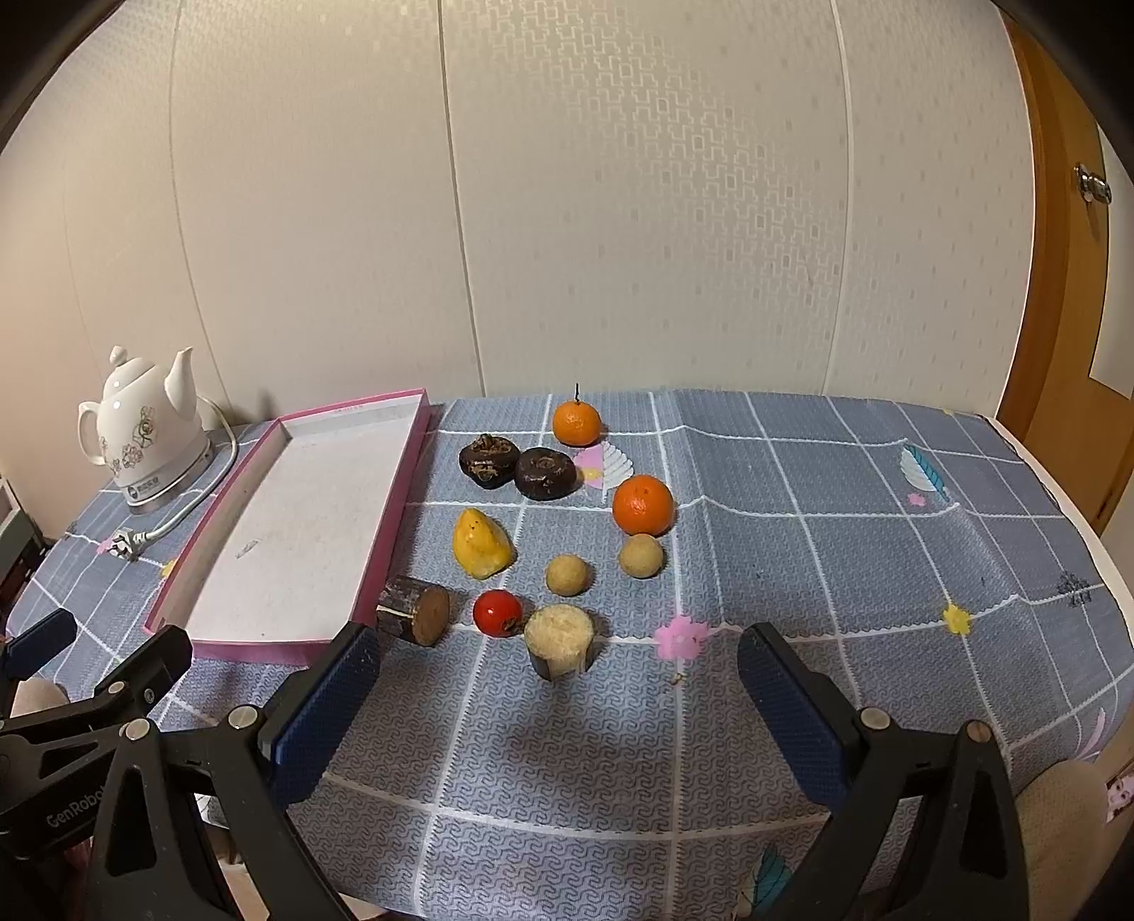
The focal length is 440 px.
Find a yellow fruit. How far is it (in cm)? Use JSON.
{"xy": [482, 548], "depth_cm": 25.4}
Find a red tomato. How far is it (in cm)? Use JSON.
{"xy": [497, 612], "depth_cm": 21.5}
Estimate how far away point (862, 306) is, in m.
0.359
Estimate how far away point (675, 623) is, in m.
0.225
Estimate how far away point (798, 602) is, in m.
0.224
